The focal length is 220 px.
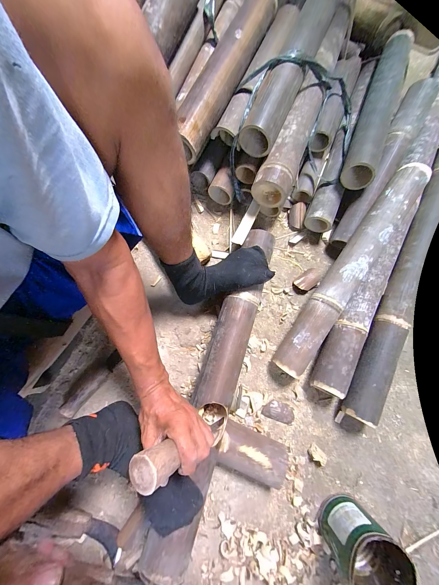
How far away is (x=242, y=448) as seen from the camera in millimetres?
440

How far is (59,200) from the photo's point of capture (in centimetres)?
19.1

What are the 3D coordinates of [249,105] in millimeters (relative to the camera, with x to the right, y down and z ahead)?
(67, -425, 504)

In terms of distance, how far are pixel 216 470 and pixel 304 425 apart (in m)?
0.21

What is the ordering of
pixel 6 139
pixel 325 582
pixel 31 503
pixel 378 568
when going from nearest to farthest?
pixel 6 139 → pixel 31 503 → pixel 378 568 → pixel 325 582

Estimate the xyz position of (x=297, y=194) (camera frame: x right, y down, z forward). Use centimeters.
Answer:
(21.1, -26.5, 59.8)

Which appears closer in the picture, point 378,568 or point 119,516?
point 378,568

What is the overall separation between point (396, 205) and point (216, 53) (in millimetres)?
536

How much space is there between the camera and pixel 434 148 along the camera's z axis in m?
0.57

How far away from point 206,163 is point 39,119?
19.71 inches

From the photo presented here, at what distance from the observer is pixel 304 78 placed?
1.645 ft

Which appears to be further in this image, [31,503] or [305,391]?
[305,391]

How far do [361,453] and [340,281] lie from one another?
1.212ft

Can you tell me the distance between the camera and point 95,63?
197mm

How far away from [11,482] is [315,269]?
623mm

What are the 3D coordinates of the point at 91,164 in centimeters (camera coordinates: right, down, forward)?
(-12.8, -12.8, 22.3)

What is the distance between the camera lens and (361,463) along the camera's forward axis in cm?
47.1

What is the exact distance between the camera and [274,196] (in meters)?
0.54

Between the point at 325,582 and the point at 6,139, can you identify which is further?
the point at 325,582

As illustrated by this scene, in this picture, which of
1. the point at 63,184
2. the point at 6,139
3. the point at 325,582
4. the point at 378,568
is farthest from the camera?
the point at 325,582

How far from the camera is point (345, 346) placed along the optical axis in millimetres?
464

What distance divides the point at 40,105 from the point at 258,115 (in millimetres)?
467

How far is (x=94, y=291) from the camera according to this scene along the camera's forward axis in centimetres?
30.5
